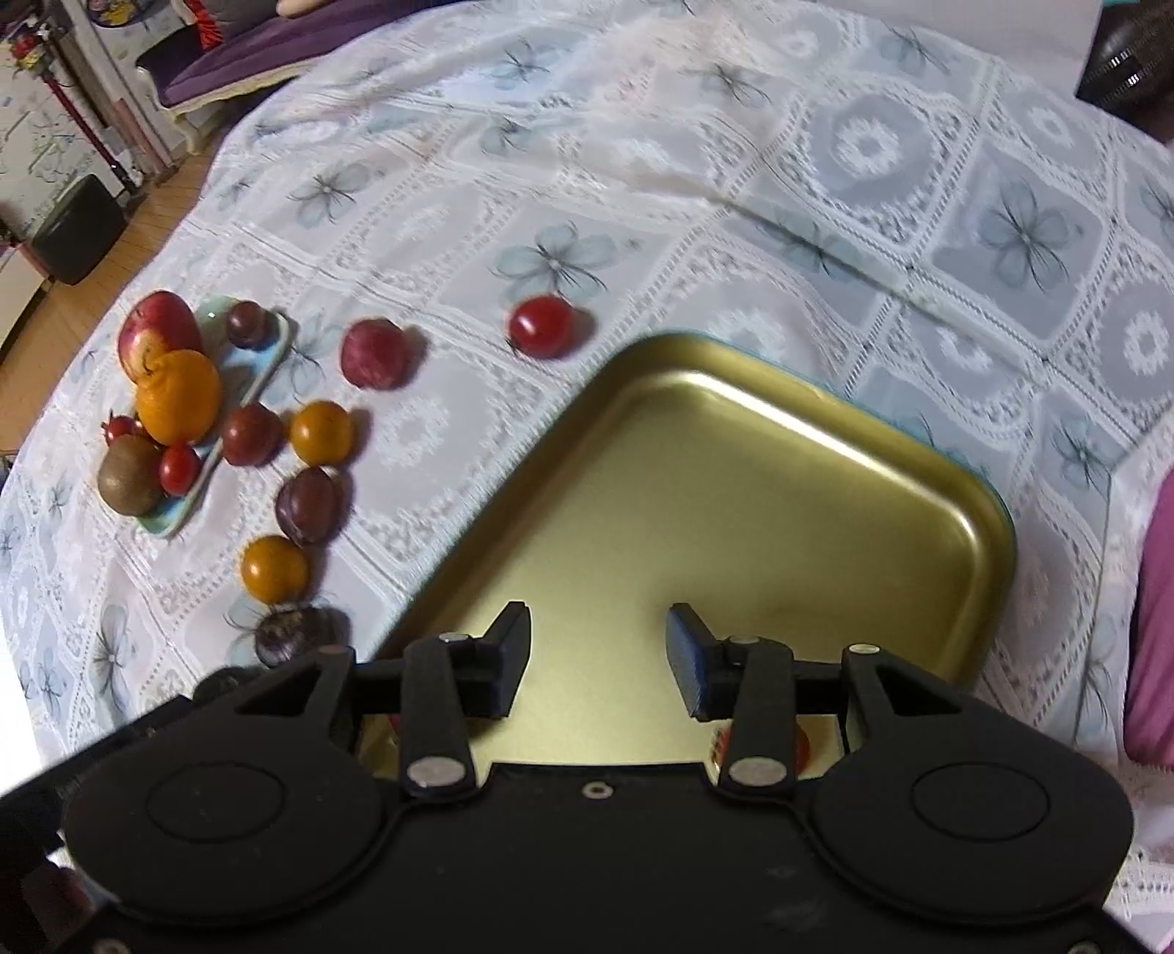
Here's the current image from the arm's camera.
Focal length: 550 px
<question>Is a small leftward camera yaw a good way to centre the cherry tomato at x=181, y=461?</question>
<answer>yes</answer>
<question>In which direction, right or left, would the larger red fruit at x=161, y=326 travel across the frame if it were brought toward the middle?</question>
<answer>right</answer>
<question>Suppose the lens faces north horizontally: is the larger red fruit at x=161, y=326 more to the west or east of the image centre?</question>
<answer>west</answer>
<question>To slide the dark reddish fruit at x=540, y=329 toward the cherry tomato at x=181, y=461, which way should I push it, right or left, from the camera's view?</question>
<answer>left</answer>
